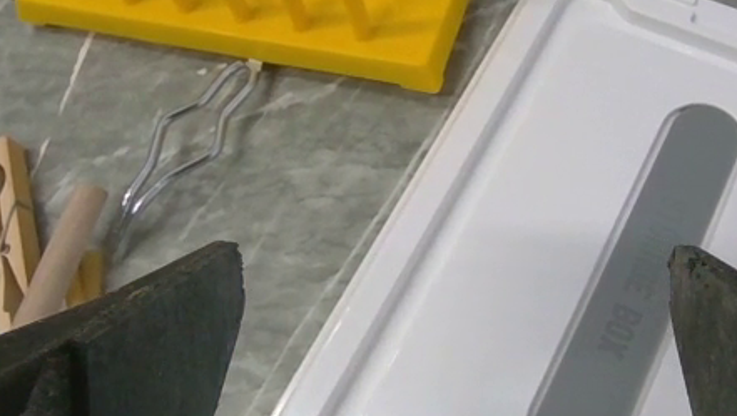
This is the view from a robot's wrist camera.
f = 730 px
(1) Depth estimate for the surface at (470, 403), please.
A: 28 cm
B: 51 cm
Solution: A
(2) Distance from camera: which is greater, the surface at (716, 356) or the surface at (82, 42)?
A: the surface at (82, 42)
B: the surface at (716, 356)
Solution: A
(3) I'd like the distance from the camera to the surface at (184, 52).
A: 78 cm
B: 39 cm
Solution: B
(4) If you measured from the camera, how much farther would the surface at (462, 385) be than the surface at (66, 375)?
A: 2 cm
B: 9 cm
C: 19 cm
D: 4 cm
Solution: C
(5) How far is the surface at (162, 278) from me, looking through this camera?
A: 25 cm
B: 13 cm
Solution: B
